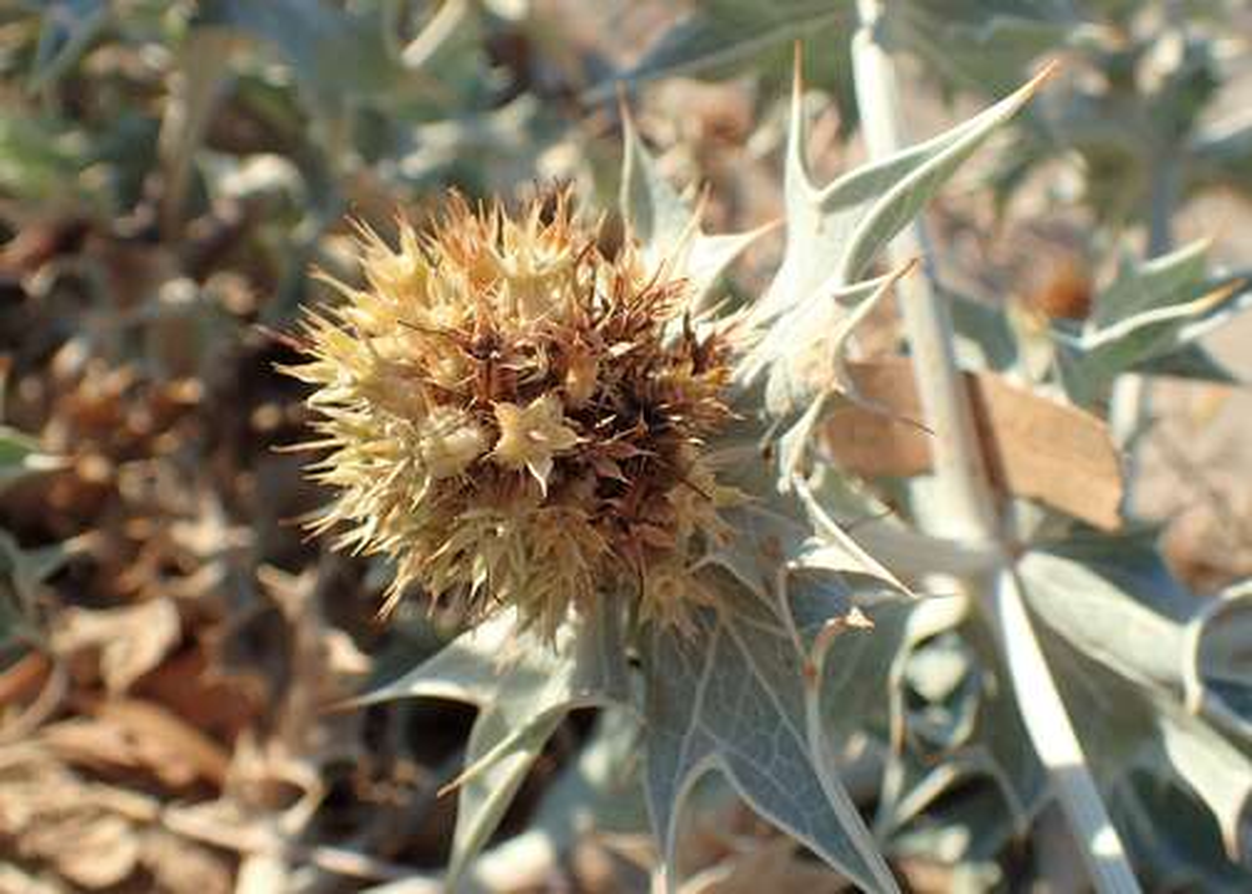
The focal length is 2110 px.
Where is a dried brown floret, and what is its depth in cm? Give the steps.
Location: (520, 418)
Opposite edges: (361, 259), (704, 597)
Apparent size = √((704 - 361)² + (597 - 259)²) = 482 px
Real size ≈ 2.7 cm
Distance = focal length × real size / apparent size = 2110 × 2.7 / 482 = 11.8 cm
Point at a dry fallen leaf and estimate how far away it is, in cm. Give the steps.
Location: (1007, 440)
Opposite edges: (838, 408), (1121, 475)
Apparent size = √((1121 - 838)² + (475 - 408)²) = 291 px
Real size ≈ 1.9 cm
Distance = focal length × real size / apparent size = 2110 × 1.9 / 291 = 13.8 cm
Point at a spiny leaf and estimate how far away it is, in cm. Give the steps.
Location: (850, 232)
Opposite edges: (751, 376), (1044, 73)
Apparent size = √((1044 - 751)² + (376 - 73)²) = 421 px
Real size ≈ 2.4 cm
Distance = focal length × real size / apparent size = 2110 × 2.4 / 421 = 12.0 cm
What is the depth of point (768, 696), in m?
0.123
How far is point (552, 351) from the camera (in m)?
0.117
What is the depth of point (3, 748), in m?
0.170
